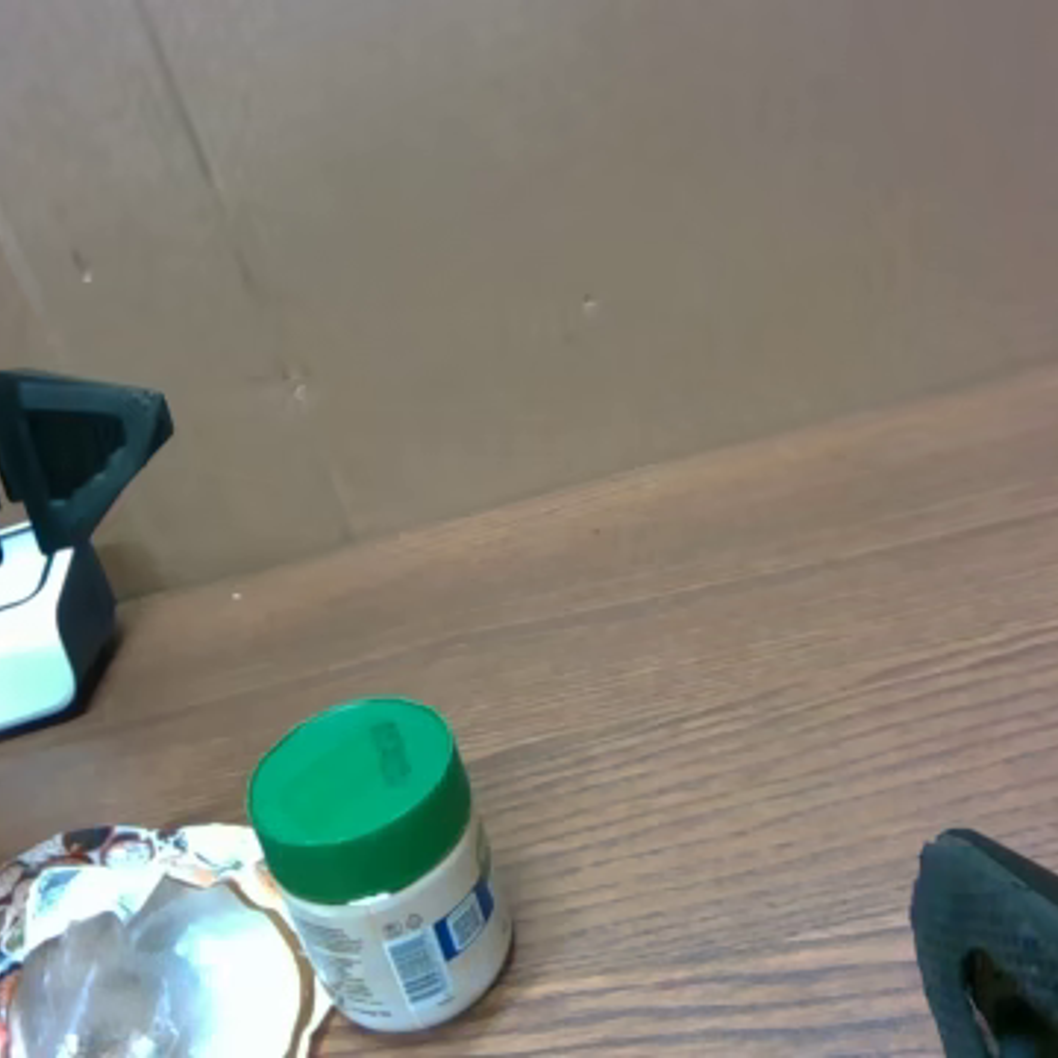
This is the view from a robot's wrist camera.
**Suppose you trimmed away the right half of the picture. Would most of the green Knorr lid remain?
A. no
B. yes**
B

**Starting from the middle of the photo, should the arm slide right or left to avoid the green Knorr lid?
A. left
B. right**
B

